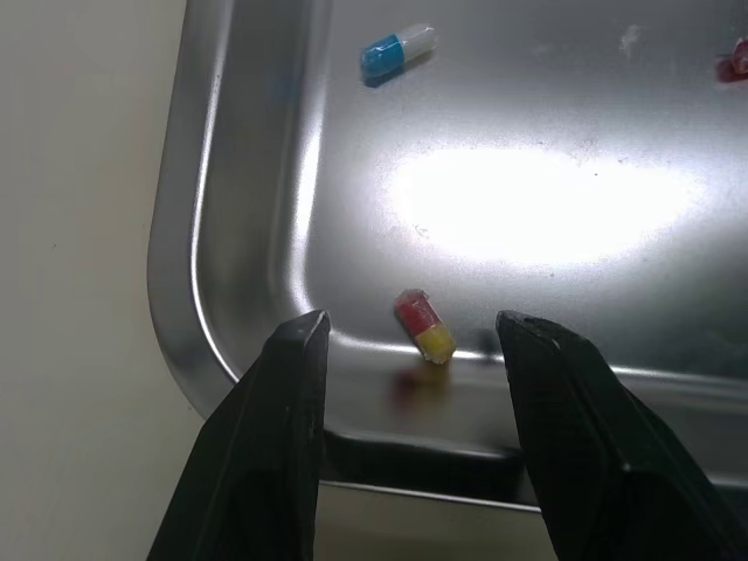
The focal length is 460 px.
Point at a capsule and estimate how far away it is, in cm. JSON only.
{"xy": [435, 341], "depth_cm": 10.8}
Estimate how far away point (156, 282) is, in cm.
10.1
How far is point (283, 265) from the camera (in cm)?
12.4
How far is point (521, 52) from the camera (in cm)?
12.7
